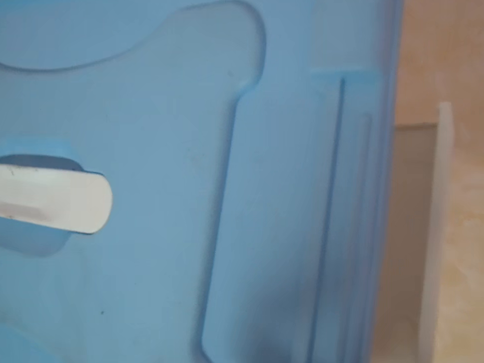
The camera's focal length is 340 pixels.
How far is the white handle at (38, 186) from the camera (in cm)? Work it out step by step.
Actual size ≈ 2.5 cm
Edge pixels: (33, 223), (41, 167)
Apparent size = sqrt((41 - 33)^2 + (223 - 167)^2) = 57 px
Distance from the camera = focal length * actual size / apparent size = 340 * 2.5 / 57 = 14.9 cm
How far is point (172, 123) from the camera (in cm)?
13.5
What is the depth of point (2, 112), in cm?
18.0
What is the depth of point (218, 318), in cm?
11.8
